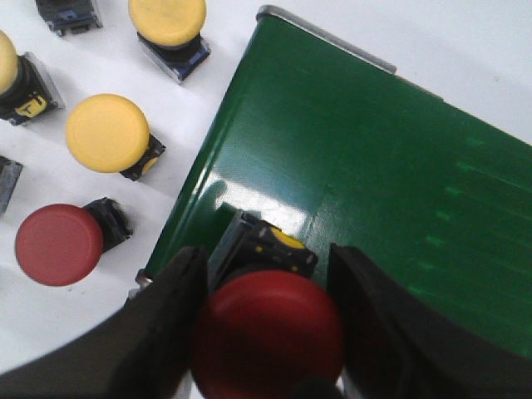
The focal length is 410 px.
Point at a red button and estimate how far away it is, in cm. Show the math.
Position in the image: (60, 238)
Endpoints: (59, 204), (59, 285)
Size in pixels = 285 − 204 = 81 px
Real size ≈ 3.7 cm
Depth = focal length × real size / size in pixels = 410 × 3.7 / 81 = 18.7 cm
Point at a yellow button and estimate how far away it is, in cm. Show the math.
Position in the image: (108, 130)
Endpoints: (108, 94), (108, 172)
Size in pixels = 172 − 94 = 78 px
Real size ≈ 3.8 cm
Depth = focal length × real size / size in pixels = 410 × 3.8 / 78 = 20.0 cm
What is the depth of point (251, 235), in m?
0.13
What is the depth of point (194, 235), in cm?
20.6
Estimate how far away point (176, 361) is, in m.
0.09
